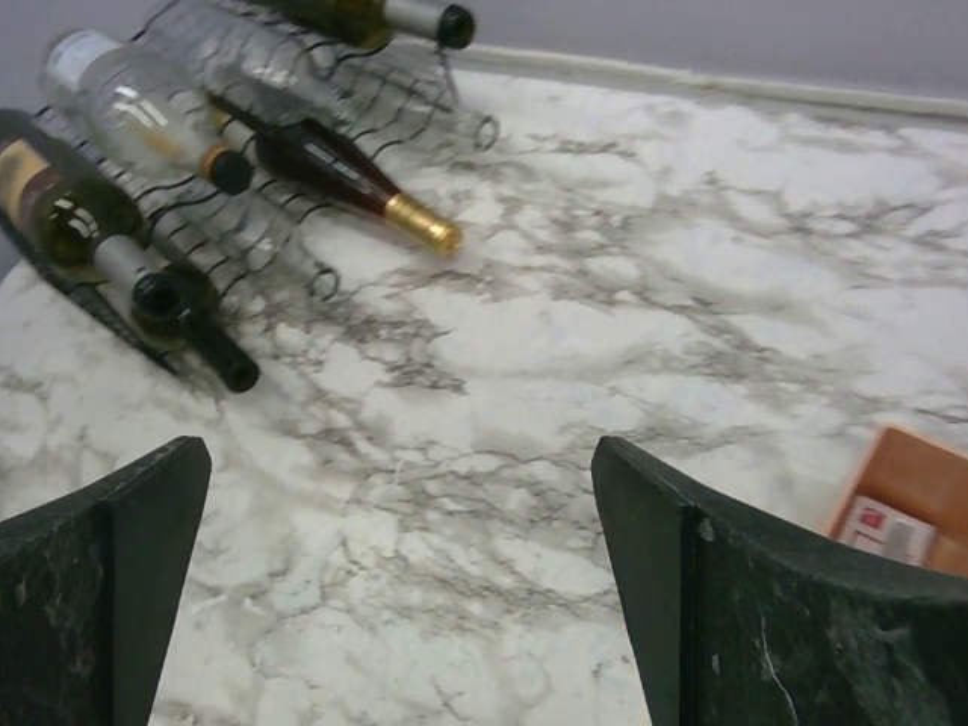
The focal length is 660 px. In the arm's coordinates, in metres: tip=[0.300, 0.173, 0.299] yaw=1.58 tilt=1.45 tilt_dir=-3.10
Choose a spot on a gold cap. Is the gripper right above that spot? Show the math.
Gold cap: at (410, 218)
Going straight down, the gripper lands at: (549, 655)
Error right in the picture ≈ -0.070 m
Error up in the picture ≈ 0.315 m
Picture right, in the arm's axes = (cos(yaw), sin(yaw)) = (cos(1.58), sin(1.58)) = (-0.009, 1.000)
Picture up, in the arm's axes = (-sin(yaw), cos(yaw)) = (-1.000, -0.009)
Move = error right × picture right + error up × picture up = -0.070 × (-0.009, 1.000) + 0.315 × (-1.000, -0.009) = (-0.314, -0.073) m
New position = tip + move = (0.300, 0.173) + (-0.314, -0.073) = (-0.014, 0.100) m
Distance to move = √((-0.314)² + (-0.073)²) = 0.322 m
Lined up (within 0.02 m)? 0.322 ≥ 0.02, so no
